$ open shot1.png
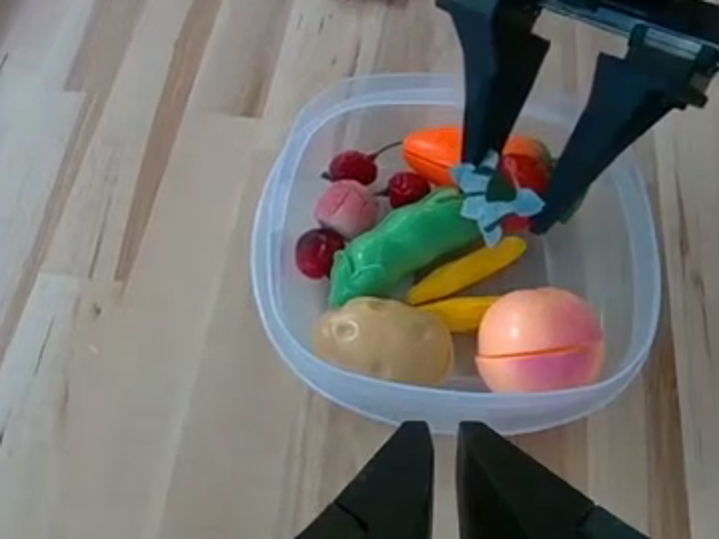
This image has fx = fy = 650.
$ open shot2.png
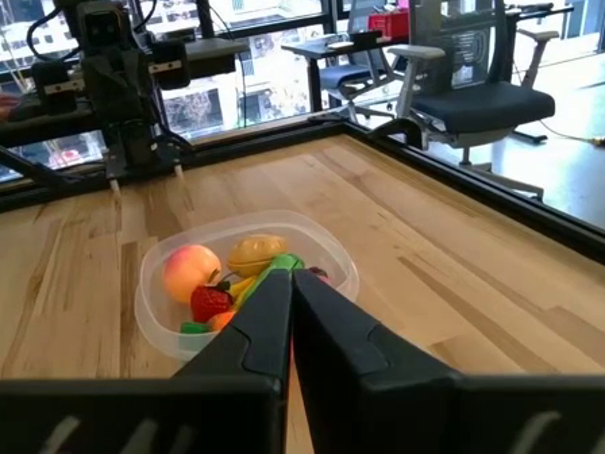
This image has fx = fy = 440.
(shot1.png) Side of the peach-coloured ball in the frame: right.
